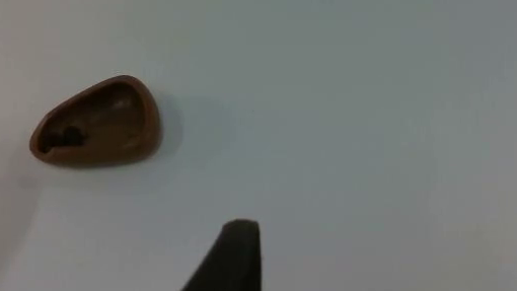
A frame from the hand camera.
How long is the cup near (97, 123), as best you can tell?
A) 5 cm B) 9 cm
B)
